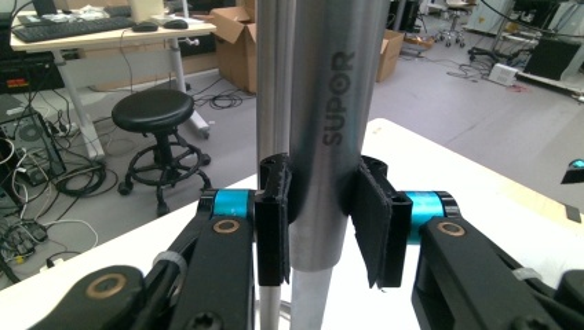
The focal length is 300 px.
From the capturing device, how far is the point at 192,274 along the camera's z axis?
5.6 centimetres

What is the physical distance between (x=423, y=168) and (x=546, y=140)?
2051mm

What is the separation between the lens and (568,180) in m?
0.35

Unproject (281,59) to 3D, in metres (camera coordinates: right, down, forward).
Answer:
(-0.004, -0.044, 0.126)

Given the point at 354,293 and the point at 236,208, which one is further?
the point at 354,293

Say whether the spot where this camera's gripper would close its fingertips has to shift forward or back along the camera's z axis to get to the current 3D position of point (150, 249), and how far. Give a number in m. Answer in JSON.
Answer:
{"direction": "forward", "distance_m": 0.320}

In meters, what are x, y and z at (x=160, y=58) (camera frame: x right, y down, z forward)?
(-0.749, -0.606, 1.704)

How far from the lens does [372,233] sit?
0.267ft

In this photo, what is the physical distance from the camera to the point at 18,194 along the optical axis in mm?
1249

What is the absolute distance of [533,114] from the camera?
2.38 metres

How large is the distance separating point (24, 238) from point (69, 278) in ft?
3.38

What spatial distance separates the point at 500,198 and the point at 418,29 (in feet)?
13.49

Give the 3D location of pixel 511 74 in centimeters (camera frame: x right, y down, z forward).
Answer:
(211.6, -85.4, 283.3)

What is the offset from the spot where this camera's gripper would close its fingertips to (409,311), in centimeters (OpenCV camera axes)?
(14.1, 18.2, 26.5)

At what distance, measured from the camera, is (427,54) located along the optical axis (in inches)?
137.44

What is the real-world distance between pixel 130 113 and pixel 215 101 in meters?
1.07

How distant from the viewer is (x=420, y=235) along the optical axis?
0.08m

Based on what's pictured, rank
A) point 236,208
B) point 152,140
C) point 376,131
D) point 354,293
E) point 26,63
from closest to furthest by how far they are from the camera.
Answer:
point 236,208, point 354,293, point 376,131, point 152,140, point 26,63

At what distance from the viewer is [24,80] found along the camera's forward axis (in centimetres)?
199.3

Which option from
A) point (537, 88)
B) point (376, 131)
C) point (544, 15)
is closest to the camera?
point (376, 131)

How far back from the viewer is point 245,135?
5.954ft

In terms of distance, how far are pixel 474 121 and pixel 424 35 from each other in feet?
6.96

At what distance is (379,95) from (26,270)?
2.40m

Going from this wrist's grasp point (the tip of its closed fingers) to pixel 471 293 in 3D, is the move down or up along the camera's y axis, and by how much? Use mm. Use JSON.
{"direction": "down", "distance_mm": 16}

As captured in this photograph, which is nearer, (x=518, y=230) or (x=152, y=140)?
(x=518, y=230)

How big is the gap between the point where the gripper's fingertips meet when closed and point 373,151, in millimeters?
588
